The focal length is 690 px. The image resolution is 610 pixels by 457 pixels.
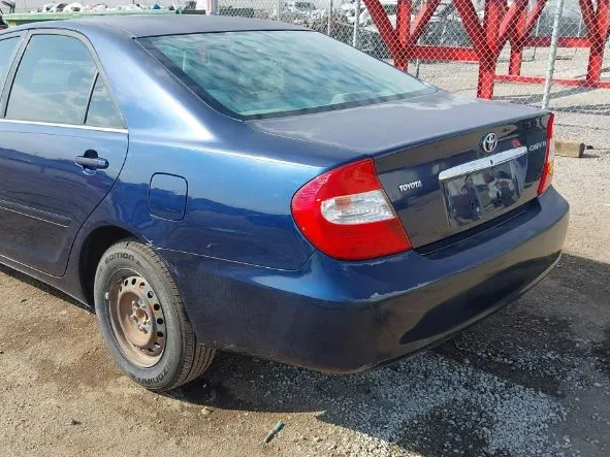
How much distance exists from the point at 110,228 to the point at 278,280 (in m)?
0.98

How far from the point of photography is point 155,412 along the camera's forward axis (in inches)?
118

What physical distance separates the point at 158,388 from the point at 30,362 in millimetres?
807

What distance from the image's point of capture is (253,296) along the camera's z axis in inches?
98.2

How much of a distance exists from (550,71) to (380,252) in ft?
20.1

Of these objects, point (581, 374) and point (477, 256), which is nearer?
point (477, 256)

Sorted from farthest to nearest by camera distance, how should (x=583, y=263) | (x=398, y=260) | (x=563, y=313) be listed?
(x=583, y=263)
(x=563, y=313)
(x=398, y=260)

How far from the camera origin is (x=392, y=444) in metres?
2.78

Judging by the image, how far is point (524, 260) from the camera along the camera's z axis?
295cm

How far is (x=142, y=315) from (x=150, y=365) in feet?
0.75

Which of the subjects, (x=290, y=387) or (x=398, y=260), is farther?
(x=290, y=387)

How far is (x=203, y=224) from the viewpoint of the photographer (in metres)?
2.57

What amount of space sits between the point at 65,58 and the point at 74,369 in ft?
5.06

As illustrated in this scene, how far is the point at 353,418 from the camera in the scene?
295 cm

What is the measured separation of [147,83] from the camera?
9.58 ft

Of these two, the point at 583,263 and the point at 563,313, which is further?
the point at 583,263

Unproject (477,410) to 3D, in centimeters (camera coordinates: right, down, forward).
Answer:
(72, 77, 299)

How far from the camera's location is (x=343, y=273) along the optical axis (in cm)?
235

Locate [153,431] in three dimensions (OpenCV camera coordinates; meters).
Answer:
(-0.63, 0.85, 2.85)

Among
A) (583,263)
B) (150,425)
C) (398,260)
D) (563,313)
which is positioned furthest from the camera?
(583,263)

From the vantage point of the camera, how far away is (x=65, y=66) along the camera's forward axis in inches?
132

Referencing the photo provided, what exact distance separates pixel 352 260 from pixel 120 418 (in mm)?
1321

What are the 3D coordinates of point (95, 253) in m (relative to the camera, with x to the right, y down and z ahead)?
(-0.99, 0.12, 3.21)
